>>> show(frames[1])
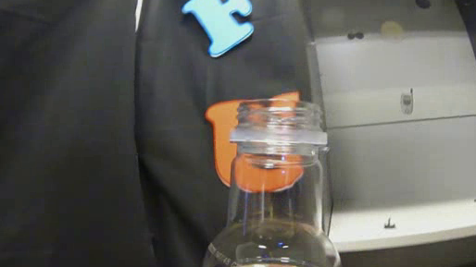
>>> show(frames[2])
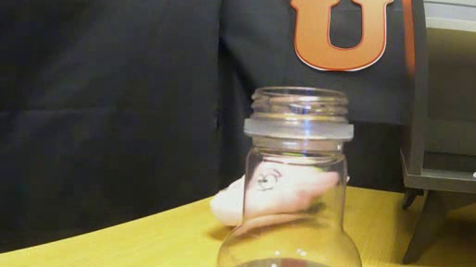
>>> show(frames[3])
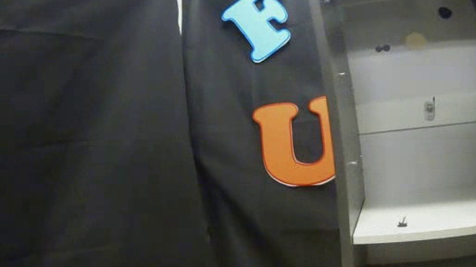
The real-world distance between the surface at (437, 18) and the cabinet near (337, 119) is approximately 17.4in.
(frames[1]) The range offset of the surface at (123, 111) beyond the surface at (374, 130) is 15.0in.
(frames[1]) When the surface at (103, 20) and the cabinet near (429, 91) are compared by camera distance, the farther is the surface at (103, 20).
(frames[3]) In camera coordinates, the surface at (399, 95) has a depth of 22.0in.
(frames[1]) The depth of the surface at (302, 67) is 11.7in.
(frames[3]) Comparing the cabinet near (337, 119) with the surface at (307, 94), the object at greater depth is the surface at (307, 94).
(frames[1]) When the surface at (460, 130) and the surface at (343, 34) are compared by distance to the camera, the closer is the surface at (460, 130).
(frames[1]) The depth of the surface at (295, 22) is 12.0in.
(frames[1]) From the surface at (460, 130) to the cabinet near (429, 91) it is 4.0in.
